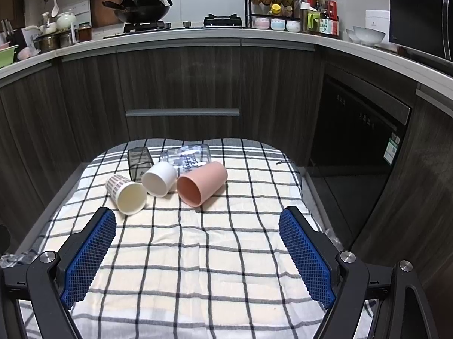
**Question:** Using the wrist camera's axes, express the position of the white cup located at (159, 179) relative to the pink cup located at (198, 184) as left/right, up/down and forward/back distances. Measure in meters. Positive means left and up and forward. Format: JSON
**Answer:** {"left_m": 0.085, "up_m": 0.004, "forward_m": 0.037}

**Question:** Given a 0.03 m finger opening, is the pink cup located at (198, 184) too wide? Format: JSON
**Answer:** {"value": true}

